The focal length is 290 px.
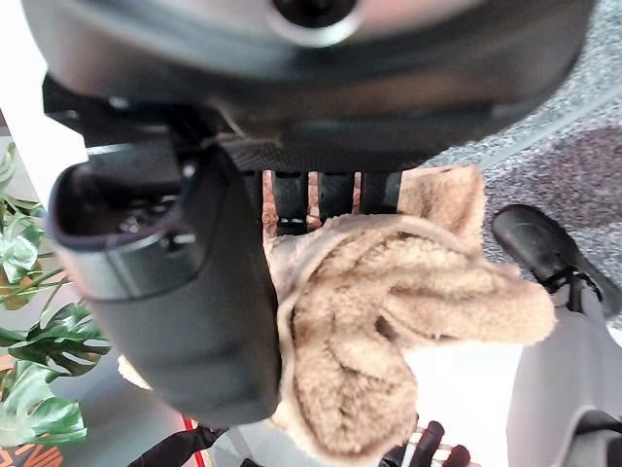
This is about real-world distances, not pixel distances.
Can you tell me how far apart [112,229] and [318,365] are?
6.0cm

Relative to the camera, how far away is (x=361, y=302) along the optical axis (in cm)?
8.2

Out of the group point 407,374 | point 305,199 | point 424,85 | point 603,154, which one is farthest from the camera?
point 603,154

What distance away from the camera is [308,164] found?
0.081m

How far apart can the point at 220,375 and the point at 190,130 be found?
5.9cm

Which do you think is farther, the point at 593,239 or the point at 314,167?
the point at 593,239

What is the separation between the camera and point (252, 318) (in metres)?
0.077

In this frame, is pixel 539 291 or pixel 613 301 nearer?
pixel 539 291

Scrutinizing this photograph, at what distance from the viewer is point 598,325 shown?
29.8 cm

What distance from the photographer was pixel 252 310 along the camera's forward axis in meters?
0.077

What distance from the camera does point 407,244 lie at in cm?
8.4

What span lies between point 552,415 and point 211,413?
0.231 metres

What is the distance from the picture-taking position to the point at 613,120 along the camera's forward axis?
14.83 inches

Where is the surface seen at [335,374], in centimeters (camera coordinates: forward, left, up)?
(8.1, -0.7, -3.6)

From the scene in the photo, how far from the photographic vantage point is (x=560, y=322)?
0.969 feet

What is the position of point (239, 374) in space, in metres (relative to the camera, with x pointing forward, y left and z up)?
(0.078, 0.018, -0.035)

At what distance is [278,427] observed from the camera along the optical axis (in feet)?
0.290

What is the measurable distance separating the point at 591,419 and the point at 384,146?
0.234 m

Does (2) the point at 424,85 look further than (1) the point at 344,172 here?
No

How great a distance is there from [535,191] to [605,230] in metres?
0.102

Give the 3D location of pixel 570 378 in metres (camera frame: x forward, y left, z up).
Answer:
(0.213, -0.191, -0.100)

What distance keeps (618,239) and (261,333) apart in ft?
1.784

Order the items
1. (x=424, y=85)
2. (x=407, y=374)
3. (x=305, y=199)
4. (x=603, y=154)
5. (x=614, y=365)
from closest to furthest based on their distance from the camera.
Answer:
1. (x=424, y=85)
2. (x=407, y=374)
3. (x=305, y=199)
4. (x=614, y=365)
5. (x=603, y=154)
